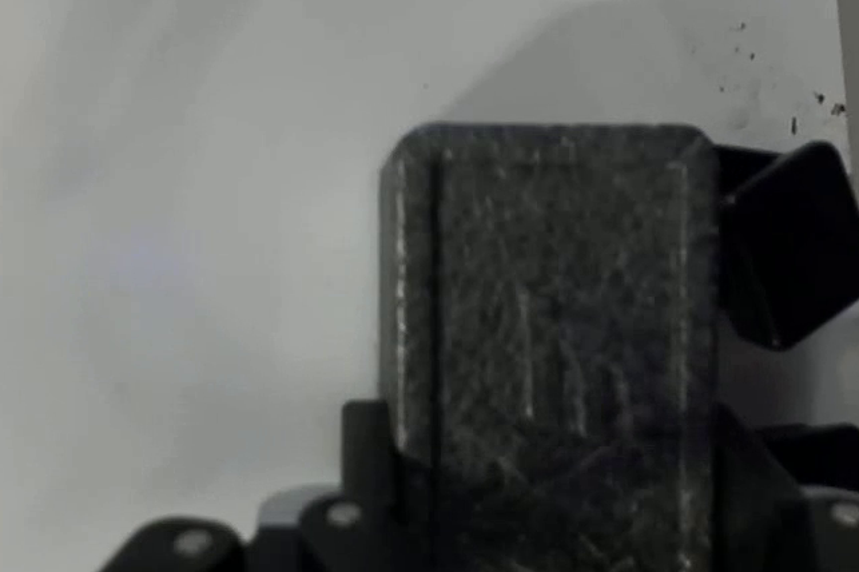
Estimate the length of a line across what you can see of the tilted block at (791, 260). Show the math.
True span ≈ 3.4 cm
Endpoints: (759, 161), (815, 330)
Span in pixels = √((815 − 759)² + (330 − 161)²) = 178 px
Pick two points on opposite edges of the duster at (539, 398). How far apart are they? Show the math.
True span ≈ 5.1 cm
Endpoints: (383, 397), (712, 400)
Span in pixels = √((712 − 383)² + (400 − 397)²) = 329 px
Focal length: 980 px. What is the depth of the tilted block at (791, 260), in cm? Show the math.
Distance = focal length × true span ÷ span in pixels = 980 × 3.4 ÷ 178 = 18.7 cm
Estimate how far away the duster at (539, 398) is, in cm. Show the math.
Distance = focal length × true span ÷ span in pixels = 980 × 5.1 ÷ 329 = 15.2 cm
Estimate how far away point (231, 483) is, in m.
0.167
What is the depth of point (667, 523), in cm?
15.0
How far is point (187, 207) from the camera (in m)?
0.163
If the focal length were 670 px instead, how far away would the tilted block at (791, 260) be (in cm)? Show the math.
Distance = focal length × true span ÷ span in pixels = 670 × 3.4 ÷ 178 = 12.8 cm
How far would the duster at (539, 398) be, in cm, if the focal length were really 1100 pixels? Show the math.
Distance = focal length × true span ÷ span in pixels = 1100 × 5.1 ÷ 329 = 17.1 cm
